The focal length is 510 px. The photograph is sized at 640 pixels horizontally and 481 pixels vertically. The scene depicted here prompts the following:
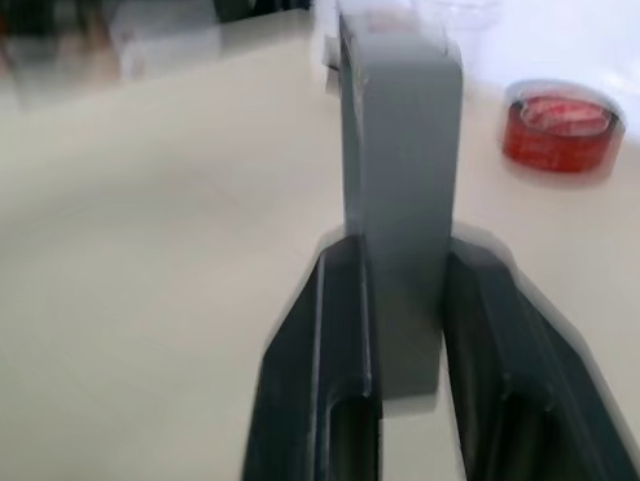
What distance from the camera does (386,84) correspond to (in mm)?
72

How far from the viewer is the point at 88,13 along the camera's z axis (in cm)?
19.8

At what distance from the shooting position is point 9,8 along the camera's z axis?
0.188 metres

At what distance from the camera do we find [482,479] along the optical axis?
6.8cm

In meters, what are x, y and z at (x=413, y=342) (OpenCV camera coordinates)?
(0.017, 0.018, 0.091)

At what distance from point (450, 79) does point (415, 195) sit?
18 millimetres

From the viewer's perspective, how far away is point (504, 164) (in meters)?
0.465

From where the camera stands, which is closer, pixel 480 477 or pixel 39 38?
pixel 480 477

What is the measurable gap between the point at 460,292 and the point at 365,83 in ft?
0.113

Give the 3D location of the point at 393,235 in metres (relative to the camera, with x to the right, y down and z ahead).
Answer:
(0.012, -0.001, 0.082)

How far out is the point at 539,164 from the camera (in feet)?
1.480

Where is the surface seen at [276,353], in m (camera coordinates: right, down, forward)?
(-0.006, 0.015, 0.068)

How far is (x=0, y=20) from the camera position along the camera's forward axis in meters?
0.188

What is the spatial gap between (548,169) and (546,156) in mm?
14

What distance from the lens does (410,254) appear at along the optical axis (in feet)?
0.272

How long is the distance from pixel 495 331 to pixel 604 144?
0.469 metres

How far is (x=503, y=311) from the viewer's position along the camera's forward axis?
0.067 m

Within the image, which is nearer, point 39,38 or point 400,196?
point 400,196
